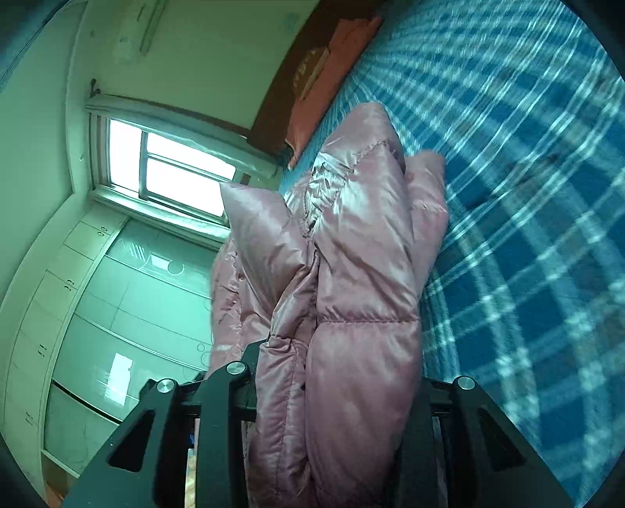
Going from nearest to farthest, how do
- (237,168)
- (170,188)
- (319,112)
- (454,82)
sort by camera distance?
(454,82) < (319,112) < (237,168) < (170,188)

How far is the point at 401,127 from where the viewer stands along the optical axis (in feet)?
0.777

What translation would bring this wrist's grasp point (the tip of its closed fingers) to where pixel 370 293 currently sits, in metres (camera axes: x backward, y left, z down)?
(0.048, -0.017, -0.026)

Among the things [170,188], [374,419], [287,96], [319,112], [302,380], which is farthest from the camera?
[170,188]

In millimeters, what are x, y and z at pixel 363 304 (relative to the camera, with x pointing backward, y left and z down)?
(-80, -16, 14)

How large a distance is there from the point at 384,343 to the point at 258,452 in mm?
62

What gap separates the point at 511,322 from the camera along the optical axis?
0.079 m

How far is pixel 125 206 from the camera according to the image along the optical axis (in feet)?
6.745

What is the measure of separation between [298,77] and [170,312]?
2.246 meters

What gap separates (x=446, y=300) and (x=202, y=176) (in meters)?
2.577

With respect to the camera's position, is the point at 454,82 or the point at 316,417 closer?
the point at 316,417

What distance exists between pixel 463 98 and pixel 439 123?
0.117 feet

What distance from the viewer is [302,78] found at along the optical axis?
1.056m

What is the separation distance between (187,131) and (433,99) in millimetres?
1989

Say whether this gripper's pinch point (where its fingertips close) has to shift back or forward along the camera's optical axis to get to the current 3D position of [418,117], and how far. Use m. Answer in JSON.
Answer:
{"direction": "forward", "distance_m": 0.077}

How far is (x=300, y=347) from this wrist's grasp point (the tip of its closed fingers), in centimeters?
4.1

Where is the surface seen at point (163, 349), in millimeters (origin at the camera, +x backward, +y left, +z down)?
(-1792, 1422, 805)

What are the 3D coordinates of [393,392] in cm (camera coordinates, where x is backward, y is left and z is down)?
(-6.2, -2.3, 3.9)

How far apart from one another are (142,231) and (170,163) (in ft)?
2.960

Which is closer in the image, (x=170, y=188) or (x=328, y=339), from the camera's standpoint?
(x=328, y=339)

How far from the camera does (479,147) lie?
0.396 ft

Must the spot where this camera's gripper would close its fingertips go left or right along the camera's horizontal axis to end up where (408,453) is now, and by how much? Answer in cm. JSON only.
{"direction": "right", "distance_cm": 2.3}

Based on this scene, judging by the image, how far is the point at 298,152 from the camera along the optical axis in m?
1.233

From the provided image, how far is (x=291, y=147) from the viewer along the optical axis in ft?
5.008

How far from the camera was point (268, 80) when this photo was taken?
4.539 feet

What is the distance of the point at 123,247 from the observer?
2.061m

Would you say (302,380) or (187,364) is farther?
(187,364)
